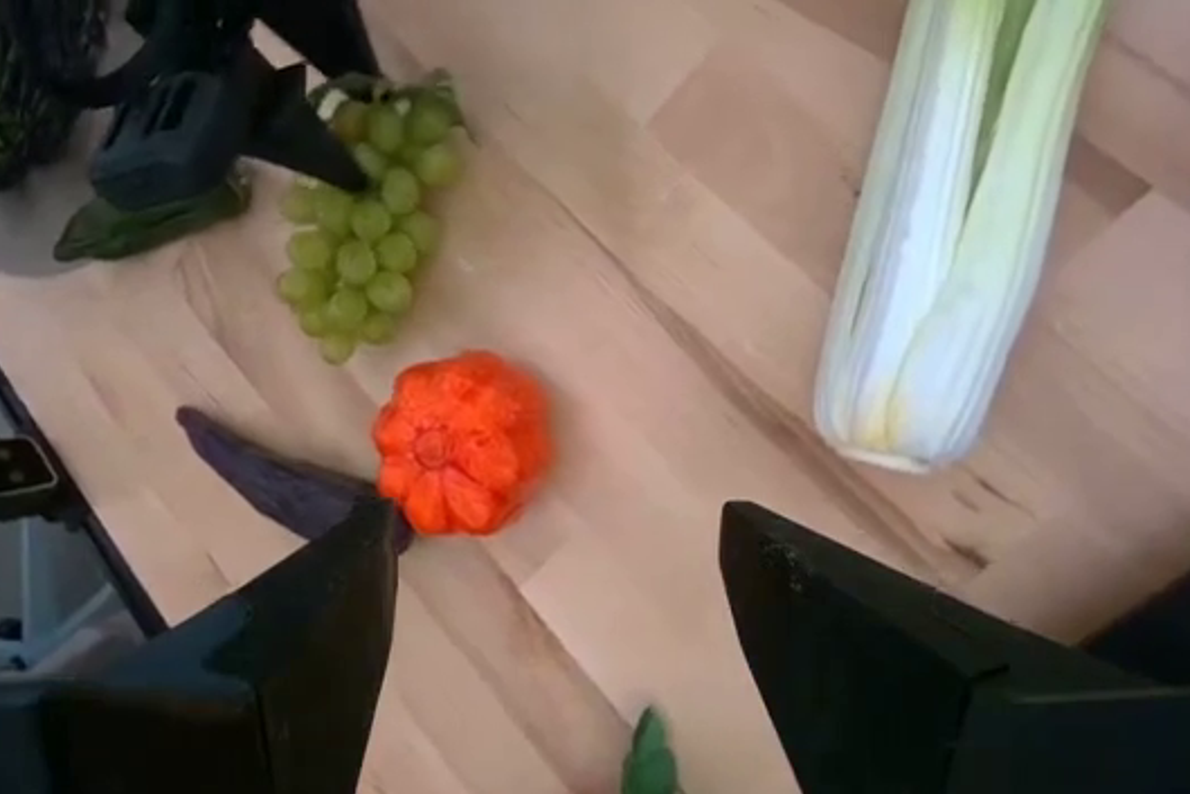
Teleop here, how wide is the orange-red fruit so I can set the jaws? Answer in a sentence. I'd say 75 millimeters.
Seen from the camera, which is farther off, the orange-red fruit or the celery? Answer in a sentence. The orange-red fruit is farther.
